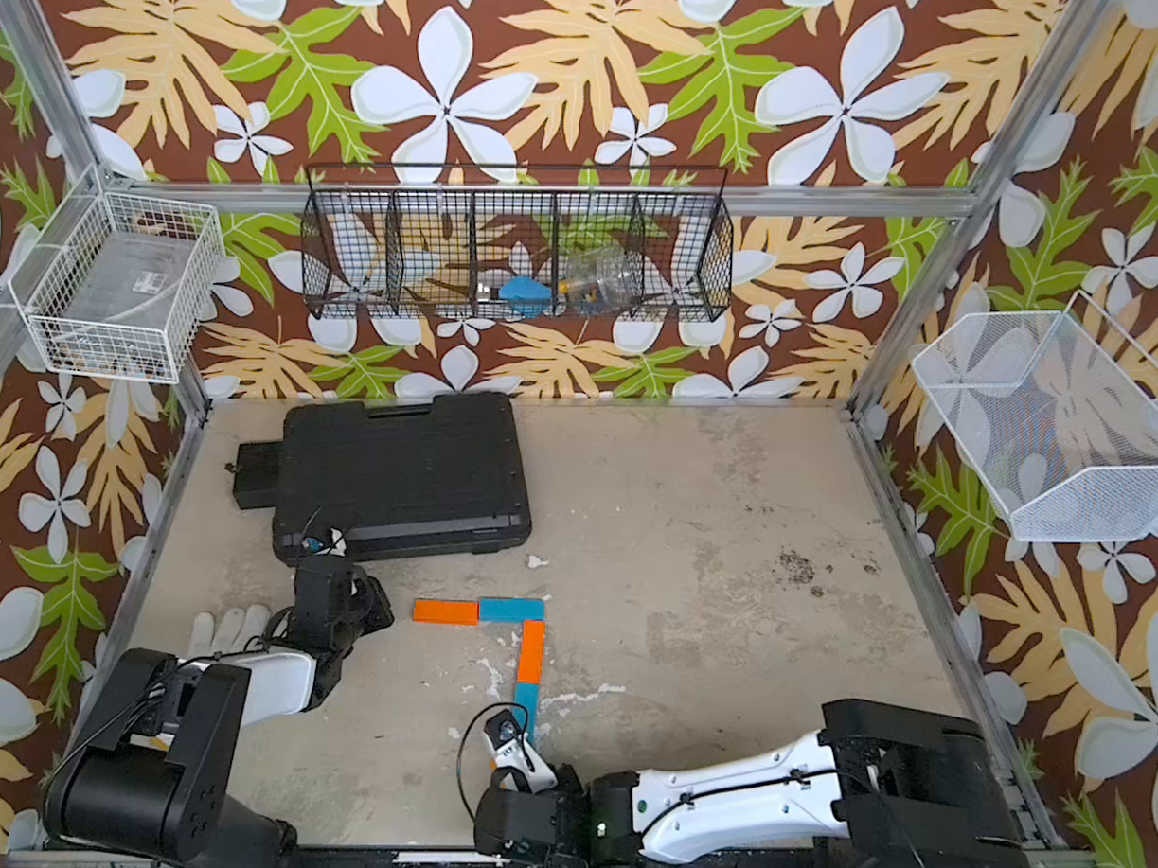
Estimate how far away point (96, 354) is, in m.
0.798
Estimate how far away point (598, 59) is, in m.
0.830
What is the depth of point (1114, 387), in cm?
74.8
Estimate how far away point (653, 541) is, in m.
1.052
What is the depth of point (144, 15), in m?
0.795
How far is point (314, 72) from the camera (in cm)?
84.3
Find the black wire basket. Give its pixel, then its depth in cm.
(433, 241), 98.0 cm
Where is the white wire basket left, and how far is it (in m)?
(109, 286), 0.875 m
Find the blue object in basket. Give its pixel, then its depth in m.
(522, 292), 0.960 m
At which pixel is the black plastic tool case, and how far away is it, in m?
(344, 484), 1.019 m
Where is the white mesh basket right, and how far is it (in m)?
(1073, 437), 0.809 m
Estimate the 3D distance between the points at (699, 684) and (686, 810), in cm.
40.4
